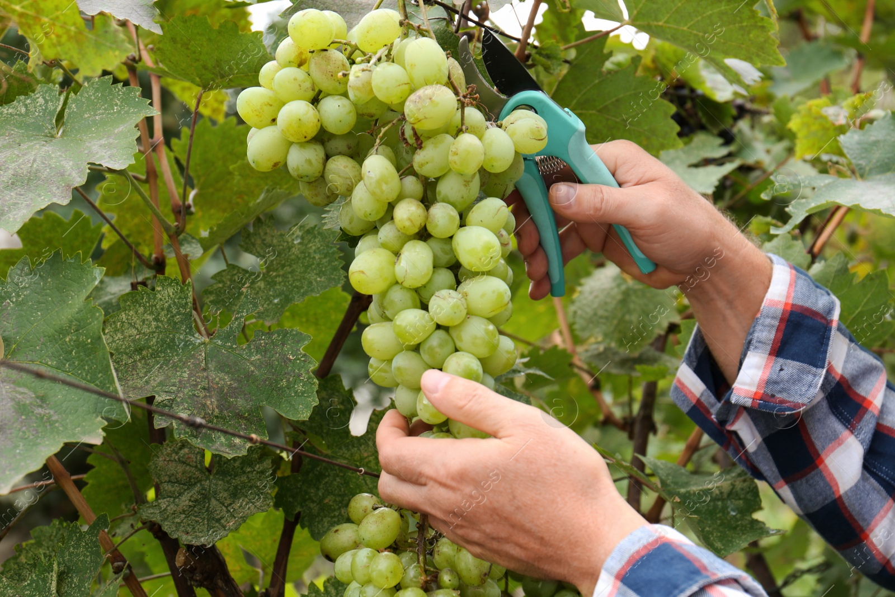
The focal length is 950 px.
Is it the case that the teal plastic handle at column 579, row 162 is closer to the camera than the green grape at column 485, row 295?
(A) No
(B) Yes
=> A
Which is the closer of the two, the spot at pixel column 17, row 308 or the pruning shears at column 549, row 156?
(A) the pruning shears at column 549, row 156
(B) the spot at pixel column 17, row 308
=> B
Work out how far the spot at pixel column 452, row 513 is from the camera's viewpoint.
(A) 906 mm
(B) 494 mm
(C) 147 mm
(D) 269 mm
=> B
So how far is the green grape at column 485, row 295 from the grapevine leaf at column 208, row 365?
(A) 85 mm
(B) 174 mm
(C) 359 mm
=> B
For my depth test, please say which of the spot at pixel column 350, row 4 and the spot at pixel column 445, row 324 is the farther object.
(A) the spot at pixel column 350, row 4
(B) the spot at pixel column 445, row 324
=> A
How far is the metal blade at column 479, row 80 from me, looking through this camera?
(A) 134 mm
(B) 274 mm
(C) 562 mm
=> C
Estimate the distance that separates the metal blade at column 479, row 80 and the pruning shears at column 549, row 156.
(A) 80 mm
(B) 42 mm
(C) 11 mm
(D) 22 mm
=> A
What distance is the grapevine leaf at column 208, row 365 from the camera at?
(A) 941 mm
(B) 553 mm
=> B
